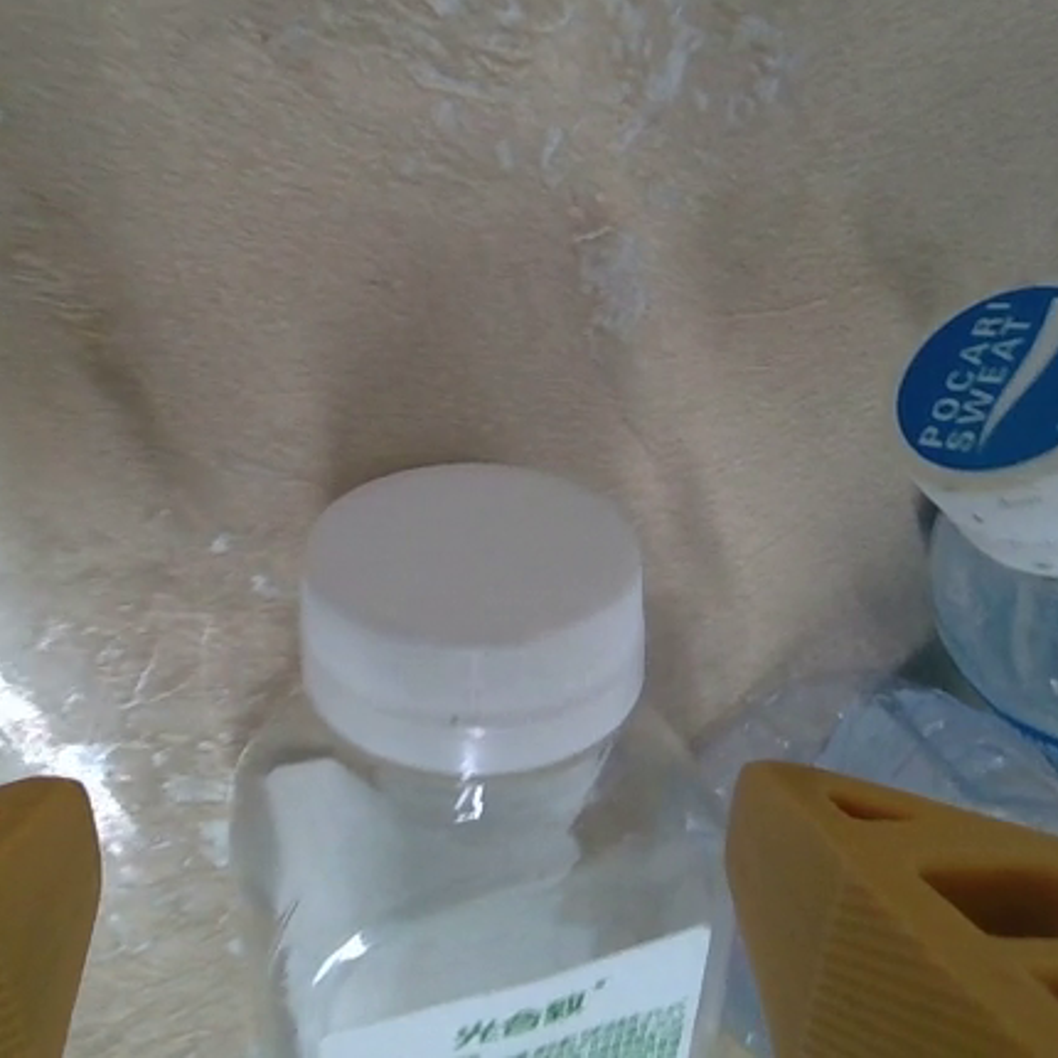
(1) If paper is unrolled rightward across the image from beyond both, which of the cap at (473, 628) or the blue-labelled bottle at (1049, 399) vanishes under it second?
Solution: the blue-labelled bottle
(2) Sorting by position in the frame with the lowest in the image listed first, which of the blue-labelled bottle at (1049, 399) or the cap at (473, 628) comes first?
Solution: the cap
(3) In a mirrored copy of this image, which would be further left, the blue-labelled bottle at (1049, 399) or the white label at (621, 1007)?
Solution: the blue-labelled bottle
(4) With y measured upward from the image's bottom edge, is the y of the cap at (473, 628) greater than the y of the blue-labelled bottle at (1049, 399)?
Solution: no
